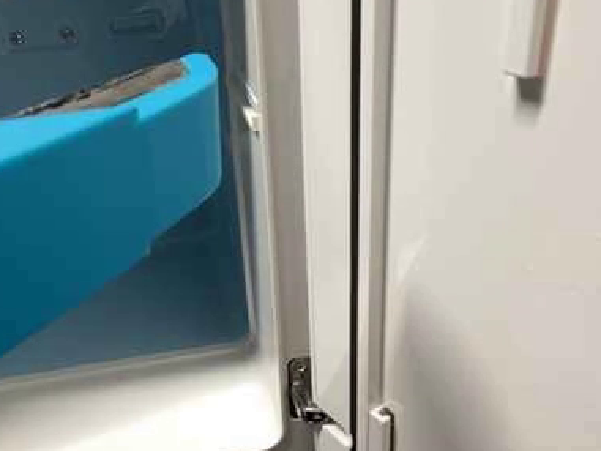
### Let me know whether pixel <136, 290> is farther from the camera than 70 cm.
nope

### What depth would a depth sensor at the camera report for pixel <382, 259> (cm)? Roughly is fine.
24 cm

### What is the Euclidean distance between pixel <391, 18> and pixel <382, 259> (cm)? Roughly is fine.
8 cm

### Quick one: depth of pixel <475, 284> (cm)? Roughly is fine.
21 cm

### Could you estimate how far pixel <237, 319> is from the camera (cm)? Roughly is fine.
40 cm

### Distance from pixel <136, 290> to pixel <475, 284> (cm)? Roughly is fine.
26 cm

